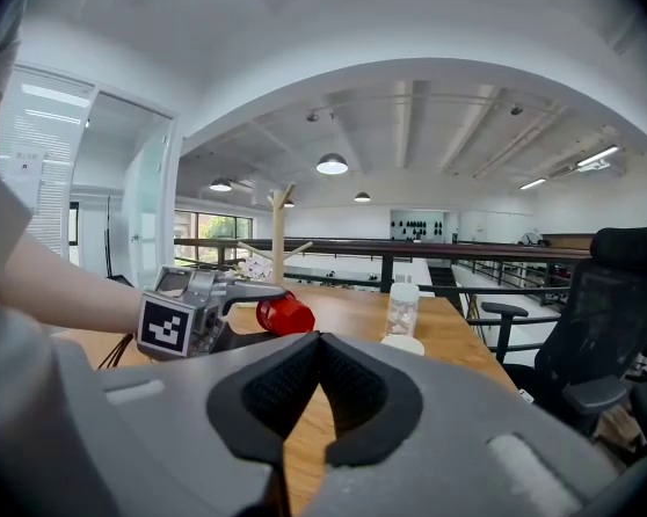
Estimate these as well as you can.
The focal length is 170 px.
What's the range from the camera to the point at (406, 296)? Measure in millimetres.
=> I'd say 370 mm.
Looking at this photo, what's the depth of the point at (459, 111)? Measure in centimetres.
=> Depth: 235.8 cm.
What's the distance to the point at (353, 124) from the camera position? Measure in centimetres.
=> Looks like 336.1 cm.
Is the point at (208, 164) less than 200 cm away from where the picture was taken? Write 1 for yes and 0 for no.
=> 0
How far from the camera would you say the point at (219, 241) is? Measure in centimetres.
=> Roughly 139.3 cm from the viewpoint.
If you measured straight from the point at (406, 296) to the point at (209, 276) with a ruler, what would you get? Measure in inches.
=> Around 14.9 in.
